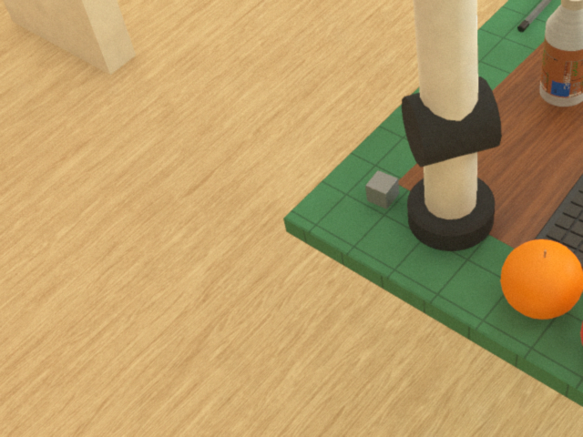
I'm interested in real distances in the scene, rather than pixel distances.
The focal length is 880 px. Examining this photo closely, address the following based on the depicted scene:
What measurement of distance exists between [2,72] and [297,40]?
797 millimetres

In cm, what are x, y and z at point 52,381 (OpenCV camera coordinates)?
(-46.1, 31.6, 170.2)

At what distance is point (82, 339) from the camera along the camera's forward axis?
1.76m

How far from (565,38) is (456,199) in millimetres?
251

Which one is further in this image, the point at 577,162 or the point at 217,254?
the point at 217,254

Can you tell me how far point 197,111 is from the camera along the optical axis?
7.049 feet

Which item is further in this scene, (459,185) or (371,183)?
(371,183)

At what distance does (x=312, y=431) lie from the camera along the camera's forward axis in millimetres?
1559

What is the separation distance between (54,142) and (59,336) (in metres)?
0.58

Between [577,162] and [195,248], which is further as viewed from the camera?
[195,248]

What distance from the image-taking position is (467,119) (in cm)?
86.0

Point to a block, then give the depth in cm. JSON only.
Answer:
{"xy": [382, 189], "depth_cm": 102.1}

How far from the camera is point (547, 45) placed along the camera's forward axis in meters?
1.05

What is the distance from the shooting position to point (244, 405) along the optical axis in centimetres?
161.1

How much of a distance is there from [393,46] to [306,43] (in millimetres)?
223

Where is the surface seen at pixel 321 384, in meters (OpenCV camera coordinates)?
(0.054, 0.305, 1.616)

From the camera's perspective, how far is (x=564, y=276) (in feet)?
2.83

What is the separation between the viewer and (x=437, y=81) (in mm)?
830
